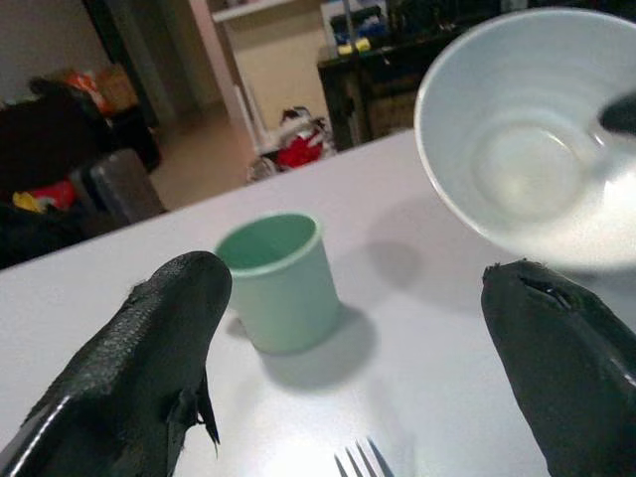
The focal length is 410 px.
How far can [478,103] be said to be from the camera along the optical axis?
0.268 meters

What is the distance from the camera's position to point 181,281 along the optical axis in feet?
0.258

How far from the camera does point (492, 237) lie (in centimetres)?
22.7

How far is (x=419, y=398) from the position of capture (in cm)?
24.1

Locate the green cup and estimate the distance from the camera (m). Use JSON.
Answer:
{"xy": [278, 278], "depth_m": 0.259}

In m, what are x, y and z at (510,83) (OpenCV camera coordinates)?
(0.125, -0.103, 0.266)

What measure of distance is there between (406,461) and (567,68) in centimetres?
25.6

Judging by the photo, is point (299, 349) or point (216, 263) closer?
point (216, 263)

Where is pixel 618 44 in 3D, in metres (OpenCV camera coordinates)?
(0.176, -0.116, 0.239)

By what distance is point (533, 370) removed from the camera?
7.9 cm

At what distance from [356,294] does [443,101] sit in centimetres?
16.4

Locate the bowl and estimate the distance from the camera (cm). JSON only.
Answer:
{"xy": [536, 138], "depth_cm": 27.6}

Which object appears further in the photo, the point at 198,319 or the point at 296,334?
the point at 296,334

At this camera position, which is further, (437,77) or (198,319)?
(437,77)

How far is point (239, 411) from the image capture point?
0.263 metres

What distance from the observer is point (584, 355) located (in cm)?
6.6

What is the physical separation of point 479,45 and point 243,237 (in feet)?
0.698

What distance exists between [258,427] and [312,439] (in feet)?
0.121

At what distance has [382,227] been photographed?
1.351ft
